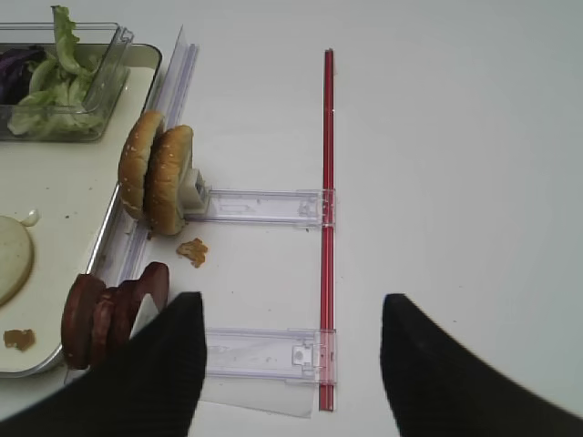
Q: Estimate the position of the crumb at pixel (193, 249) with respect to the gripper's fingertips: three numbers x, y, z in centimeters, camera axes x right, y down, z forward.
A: [-8.5, 0.5, 25.8]
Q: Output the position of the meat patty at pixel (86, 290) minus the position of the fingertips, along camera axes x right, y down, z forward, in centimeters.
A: [-13.3, 2.2, 16.8]
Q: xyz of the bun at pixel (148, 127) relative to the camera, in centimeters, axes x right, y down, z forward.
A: [-10.7, -5.7, 33.0]
